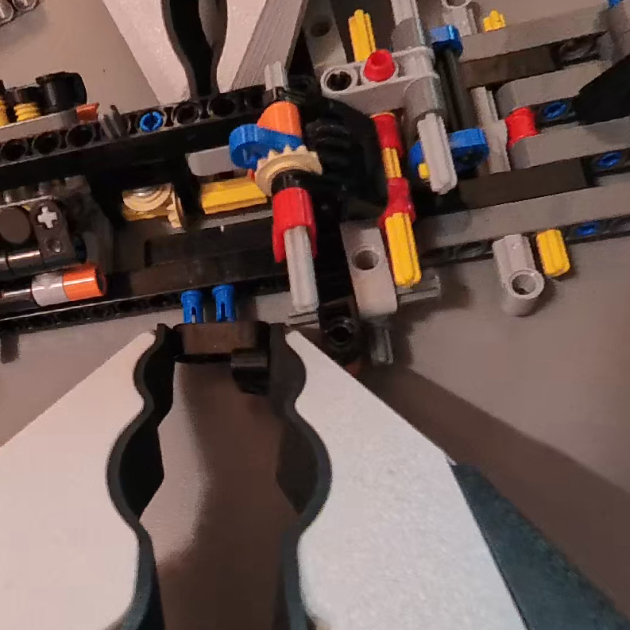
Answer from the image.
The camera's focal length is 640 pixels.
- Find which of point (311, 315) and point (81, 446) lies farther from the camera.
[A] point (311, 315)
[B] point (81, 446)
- [A] point (311, 315)
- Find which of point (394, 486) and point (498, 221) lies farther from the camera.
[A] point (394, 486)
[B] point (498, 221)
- [B] point (498, 221)
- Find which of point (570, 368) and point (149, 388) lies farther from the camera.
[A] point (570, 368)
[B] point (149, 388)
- [A] point (570, 368)
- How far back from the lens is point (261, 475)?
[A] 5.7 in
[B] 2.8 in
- [A] 5.7 in
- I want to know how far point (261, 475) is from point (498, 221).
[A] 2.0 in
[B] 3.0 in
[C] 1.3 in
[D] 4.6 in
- [B] 3.0 in
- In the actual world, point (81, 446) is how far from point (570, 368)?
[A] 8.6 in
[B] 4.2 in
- [B] 4.2 in
